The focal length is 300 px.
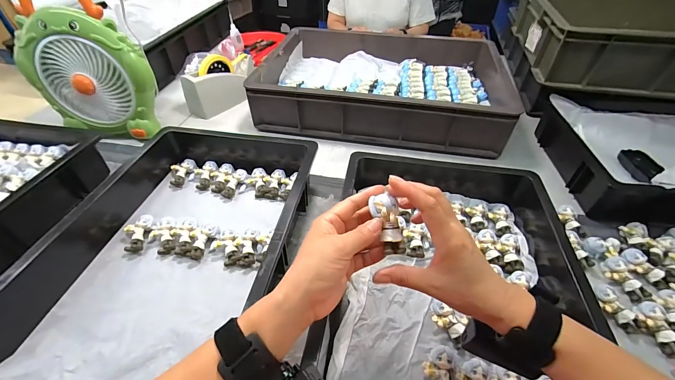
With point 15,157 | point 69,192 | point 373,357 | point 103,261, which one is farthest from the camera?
point 15,157

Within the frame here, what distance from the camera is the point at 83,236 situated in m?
0.448

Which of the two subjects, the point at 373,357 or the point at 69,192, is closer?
the point at 373,357

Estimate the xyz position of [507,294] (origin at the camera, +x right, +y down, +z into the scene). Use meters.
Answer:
(0.150, 0.092, 0.264)

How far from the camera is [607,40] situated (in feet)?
1.709

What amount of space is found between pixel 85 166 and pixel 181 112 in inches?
11.40

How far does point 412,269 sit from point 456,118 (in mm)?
402

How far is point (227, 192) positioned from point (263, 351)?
358mm

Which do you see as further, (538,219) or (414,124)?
(414,124)

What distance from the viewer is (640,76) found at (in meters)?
0.542

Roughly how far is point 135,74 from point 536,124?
83.2 centimetres

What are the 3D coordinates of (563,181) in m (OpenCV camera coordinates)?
(0.417, -0.016, 0.552)

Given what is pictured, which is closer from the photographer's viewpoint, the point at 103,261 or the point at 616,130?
the point at 103,261

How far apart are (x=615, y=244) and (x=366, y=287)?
0.371 m

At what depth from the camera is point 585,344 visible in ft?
0.754

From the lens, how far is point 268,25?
6.627 ft

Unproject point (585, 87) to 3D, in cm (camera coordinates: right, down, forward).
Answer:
(47.2, -19.5, 57.0)

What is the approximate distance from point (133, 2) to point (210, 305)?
3.423ft

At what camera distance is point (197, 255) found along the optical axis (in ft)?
1.442

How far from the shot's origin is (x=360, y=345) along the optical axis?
14.39 inches

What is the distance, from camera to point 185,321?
377mm

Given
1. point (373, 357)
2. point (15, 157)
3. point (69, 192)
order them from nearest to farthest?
point (373, 357) → point (69, 192) → point (15, 157)

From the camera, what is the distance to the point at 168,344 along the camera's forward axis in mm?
363
